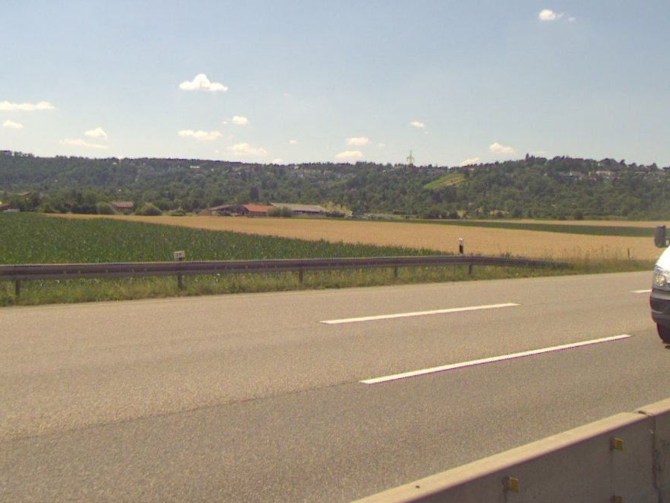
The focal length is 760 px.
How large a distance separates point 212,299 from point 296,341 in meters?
6.04

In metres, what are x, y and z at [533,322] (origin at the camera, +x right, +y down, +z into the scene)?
(3.27, 1.14, 13.15)

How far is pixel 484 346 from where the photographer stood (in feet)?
34.0

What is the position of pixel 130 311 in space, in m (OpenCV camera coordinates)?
(-3.70, 1.05, 13.43)

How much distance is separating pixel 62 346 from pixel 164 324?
8.17 feet

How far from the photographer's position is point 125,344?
9710mm

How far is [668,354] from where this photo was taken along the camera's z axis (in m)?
10.0

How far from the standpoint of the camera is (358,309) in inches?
580

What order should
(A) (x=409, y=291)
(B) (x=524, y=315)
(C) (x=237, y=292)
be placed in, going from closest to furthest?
(B) (x=524, y=315) < (C) (x=237, y=292) < (A) (x=409, y=291)

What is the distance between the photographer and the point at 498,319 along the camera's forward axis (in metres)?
13.7

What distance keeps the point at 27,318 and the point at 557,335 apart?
27.6ft

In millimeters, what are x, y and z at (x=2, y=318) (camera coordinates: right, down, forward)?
(-5475, 1070, 12040)

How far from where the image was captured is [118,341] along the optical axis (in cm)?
997

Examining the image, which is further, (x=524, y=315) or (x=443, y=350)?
(x=524, y=315)

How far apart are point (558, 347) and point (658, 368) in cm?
169

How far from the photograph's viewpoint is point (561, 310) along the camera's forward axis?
15.4m

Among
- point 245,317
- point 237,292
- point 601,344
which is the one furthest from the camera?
point 237,292

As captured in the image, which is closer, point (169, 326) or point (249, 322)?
point (169, 326)

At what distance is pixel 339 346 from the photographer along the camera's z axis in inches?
390

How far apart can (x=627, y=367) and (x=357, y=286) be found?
475 inches

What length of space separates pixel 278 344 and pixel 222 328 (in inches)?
71.1

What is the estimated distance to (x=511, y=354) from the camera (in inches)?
382

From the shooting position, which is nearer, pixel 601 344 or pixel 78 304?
pixel 601 344
